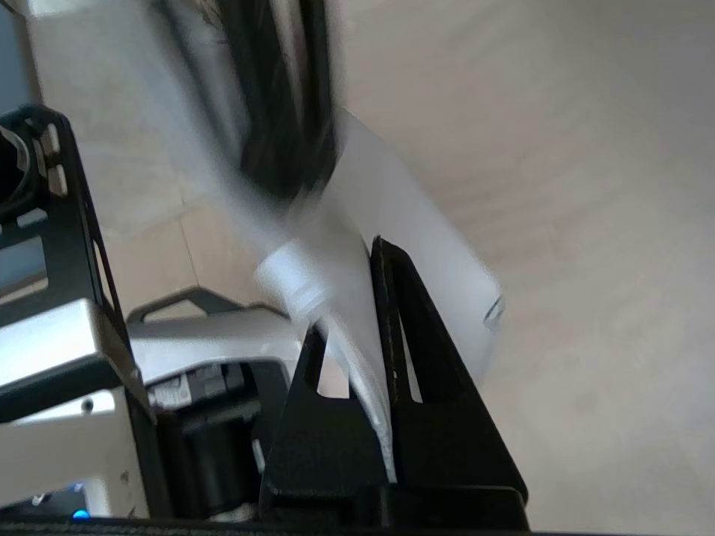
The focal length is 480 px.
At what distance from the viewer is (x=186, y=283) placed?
108.5cm

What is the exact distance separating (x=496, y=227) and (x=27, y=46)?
1.65 metres

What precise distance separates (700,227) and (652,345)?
0.06m

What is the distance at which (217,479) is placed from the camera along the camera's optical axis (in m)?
0.76

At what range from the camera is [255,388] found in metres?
0.78

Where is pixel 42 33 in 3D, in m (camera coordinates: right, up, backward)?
(-0.953, 0.709, -1.382)

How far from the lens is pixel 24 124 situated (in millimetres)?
463

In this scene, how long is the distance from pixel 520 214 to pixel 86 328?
0.37 metres

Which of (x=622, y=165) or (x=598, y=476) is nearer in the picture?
(x=598, y=476)

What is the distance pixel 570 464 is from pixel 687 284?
0.09m

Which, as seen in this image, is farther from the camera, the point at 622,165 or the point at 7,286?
the point at 7,286

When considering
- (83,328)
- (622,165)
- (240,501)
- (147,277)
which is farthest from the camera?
(147,277)

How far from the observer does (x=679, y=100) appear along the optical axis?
0.23m

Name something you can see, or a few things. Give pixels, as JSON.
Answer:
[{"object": "white fabric", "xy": [421, 252]}]

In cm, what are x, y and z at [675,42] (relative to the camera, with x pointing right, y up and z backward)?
(15.3, 10.9, -23.9)

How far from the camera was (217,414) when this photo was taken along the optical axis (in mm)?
826

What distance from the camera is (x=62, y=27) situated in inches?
54.09

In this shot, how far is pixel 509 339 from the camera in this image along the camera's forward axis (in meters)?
0.21
